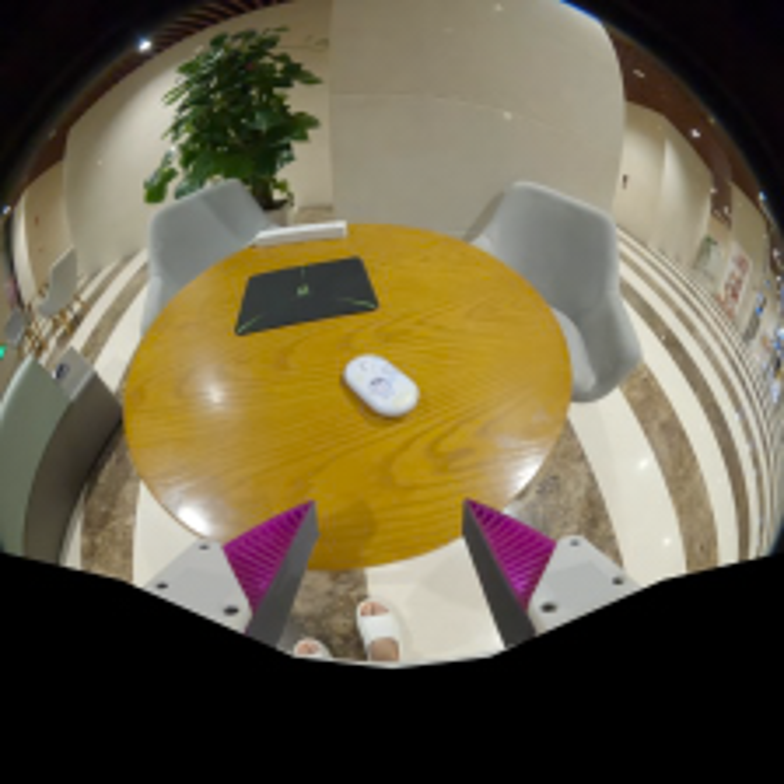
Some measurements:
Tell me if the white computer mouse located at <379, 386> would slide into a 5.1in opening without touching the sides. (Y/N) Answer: Y.
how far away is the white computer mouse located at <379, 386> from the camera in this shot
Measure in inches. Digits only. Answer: 14
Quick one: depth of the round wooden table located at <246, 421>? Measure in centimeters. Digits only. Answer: 35
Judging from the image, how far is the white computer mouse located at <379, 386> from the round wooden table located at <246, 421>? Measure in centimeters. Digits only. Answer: 17
